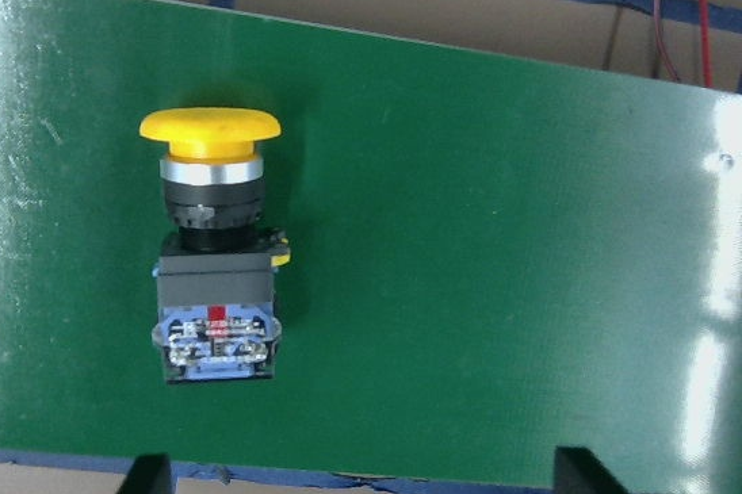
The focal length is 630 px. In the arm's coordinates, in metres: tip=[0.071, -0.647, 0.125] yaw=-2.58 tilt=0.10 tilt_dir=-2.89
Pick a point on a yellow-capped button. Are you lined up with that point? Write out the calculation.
Yellow-capped button: at (202, 134)
Where the gripper would land: (330, 382)
Offset right in the picture ≈ -0.037 m
Offset up in the picture ≈ 0.084 m
Picture right, in the arm's axes = (cos(yaw), sin(yaw)) = (cos(-2.58), sin(-2.58)) = (-0.846, -0.533)
Picture up, in the arm's axes = (-sin(yaw), cos(yaw)) = (0.533, -0.846)
Move = offset right * picture right + offset up * picture up = -0.037 * (-0.846, -0.533) + 0.084 * (0.533, -0.846) = (0.076, -0.051) m
Goal = tip + move = (0.071, -0.647) + (0.076, -0.051) = (0.147, -0.698) m
Length of the move = sqrt(0.076^2 + (-0.051)^2) = 0.092 m
Lined up (within 0.02 m)? 0.092 >= 0.02, so no
